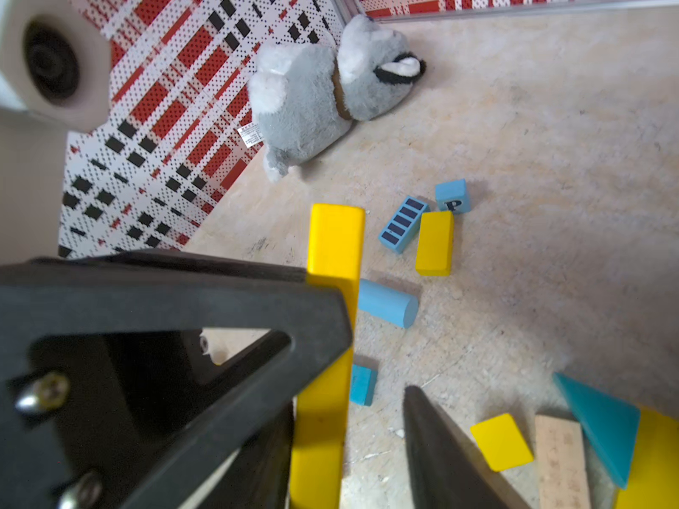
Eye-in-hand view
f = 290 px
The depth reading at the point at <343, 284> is 80 millimeters.
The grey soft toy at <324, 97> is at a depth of 375 millimeters.
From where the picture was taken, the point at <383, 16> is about 569 millimeters away.
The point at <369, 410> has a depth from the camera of 259 millimeters.
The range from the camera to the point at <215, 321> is 65 millimeters.
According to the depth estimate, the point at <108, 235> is 513 millimeters from the camera.
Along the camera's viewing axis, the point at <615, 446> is 155 millimeters out.
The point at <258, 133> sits 399 millimeters from the camera.
